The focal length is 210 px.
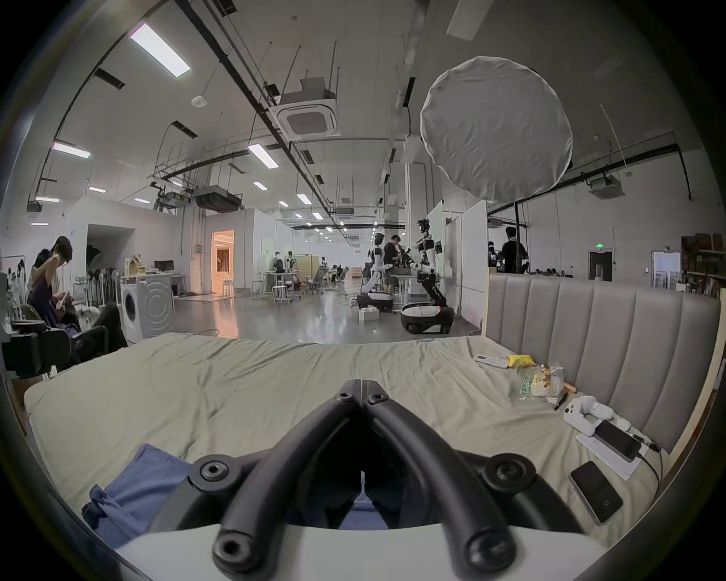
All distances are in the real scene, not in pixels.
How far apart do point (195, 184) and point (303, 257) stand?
472.8 cm

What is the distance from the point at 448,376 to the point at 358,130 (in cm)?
646.6

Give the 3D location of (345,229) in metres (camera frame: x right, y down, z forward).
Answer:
(-0.625, -2.130, 7.171)

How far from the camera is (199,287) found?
601.4 centimetres

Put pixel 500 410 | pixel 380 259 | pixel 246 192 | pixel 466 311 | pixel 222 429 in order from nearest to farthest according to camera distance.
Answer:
pixel 222 429 → pixel 500 410 → pixel 466 311 → pixel 380 259 → pixel 246 192

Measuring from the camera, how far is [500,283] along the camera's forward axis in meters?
0.924

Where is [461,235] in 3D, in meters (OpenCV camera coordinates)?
(1.637, -0.921, 3.252)

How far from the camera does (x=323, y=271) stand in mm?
6792

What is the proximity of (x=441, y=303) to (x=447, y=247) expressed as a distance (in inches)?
67.57

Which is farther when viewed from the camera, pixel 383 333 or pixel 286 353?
pixel 383 333

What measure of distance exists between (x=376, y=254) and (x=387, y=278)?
85.6cm

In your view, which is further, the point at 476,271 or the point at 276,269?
the point at 276,269

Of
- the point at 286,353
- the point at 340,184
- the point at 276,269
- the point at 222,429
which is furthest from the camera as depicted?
the point at 340,184

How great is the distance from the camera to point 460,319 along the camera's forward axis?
3.282 m

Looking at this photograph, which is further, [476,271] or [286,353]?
[476,271]

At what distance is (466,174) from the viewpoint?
102.2cm

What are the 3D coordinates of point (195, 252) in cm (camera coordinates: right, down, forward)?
(-570.3, -129.5, 577.5)

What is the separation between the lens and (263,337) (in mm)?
2735

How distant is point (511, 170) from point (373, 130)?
222.07 inches

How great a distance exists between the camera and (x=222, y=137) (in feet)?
12.274

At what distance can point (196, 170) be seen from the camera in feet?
16.426

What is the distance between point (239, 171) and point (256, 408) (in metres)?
8.013

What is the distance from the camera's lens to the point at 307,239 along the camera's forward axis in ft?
23.521
